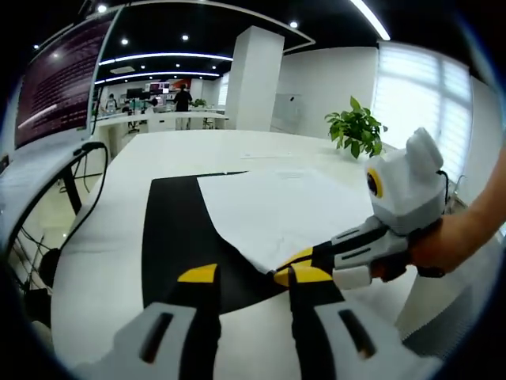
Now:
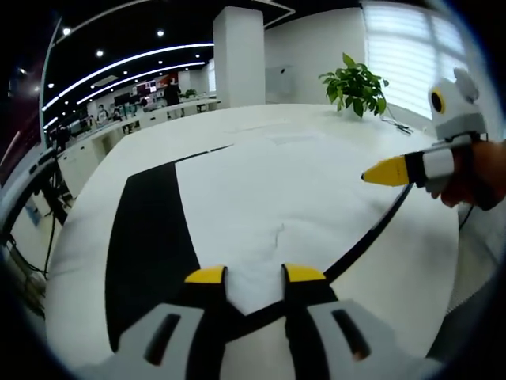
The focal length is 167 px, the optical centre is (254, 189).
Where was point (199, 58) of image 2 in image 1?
[215, 69]
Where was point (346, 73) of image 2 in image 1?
[351, 115]
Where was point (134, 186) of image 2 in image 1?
[160, 189]
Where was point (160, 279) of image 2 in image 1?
[195, 265]
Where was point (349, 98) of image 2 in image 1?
[348, 140]
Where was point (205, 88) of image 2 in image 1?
[214, 100]
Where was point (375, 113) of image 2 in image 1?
[371, 155]
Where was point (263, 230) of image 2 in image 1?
[271, 241]
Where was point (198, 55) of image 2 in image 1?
[214, 67]
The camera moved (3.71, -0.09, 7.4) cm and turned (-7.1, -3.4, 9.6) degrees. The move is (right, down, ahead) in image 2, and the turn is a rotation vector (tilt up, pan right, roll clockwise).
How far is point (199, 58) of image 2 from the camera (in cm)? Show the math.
Same point in image 1: (215, 69)
Lens distortion: too large to triangulate
Depth ≈ 475.4 cm
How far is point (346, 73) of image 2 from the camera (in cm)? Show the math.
Same point in image 1: (351, 115)
Lens distortion: too large to triangulate
Depth ≈ 60.4 cm
